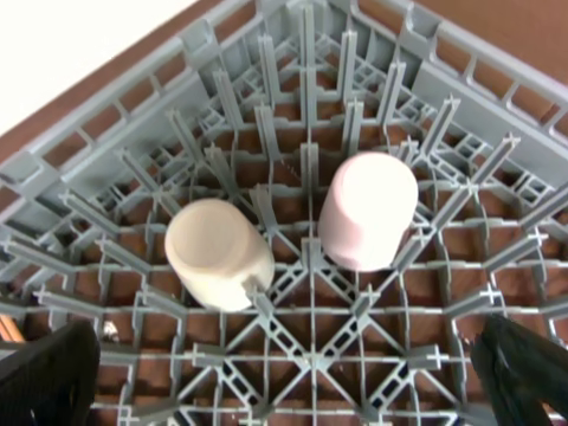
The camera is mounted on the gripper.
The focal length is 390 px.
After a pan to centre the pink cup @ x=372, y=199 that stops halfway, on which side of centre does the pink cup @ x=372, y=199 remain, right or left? right
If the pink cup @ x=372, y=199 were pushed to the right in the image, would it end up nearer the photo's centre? no
